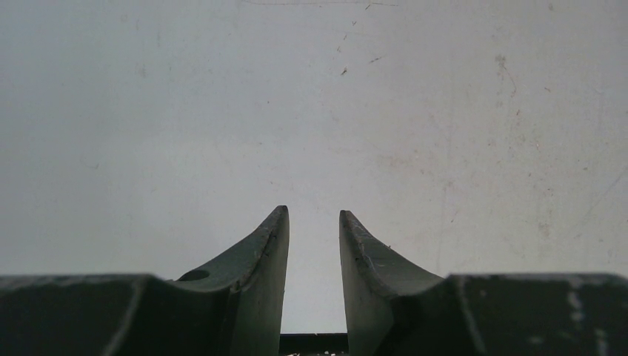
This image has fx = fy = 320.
What distance separates the surface at (x=67, y=147) from the surface at (x=446, y=271)? Reply in plain English.
Answer:
Roughly 36.6 centimeters in a straight line.
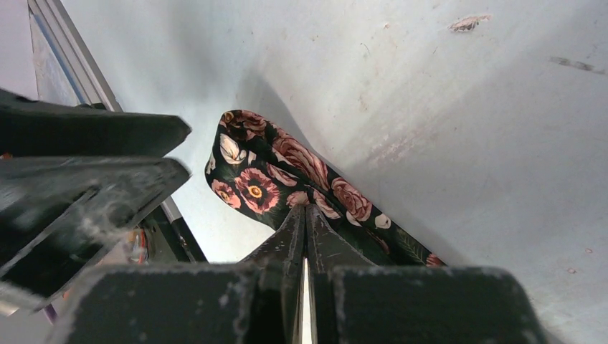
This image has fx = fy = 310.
What distance separates the surface at (x=37, y=277) from the surface at (x=236, y=118)? Reply in plain English.
Answer:
Roughly 10.8 centimeters in a straight line.
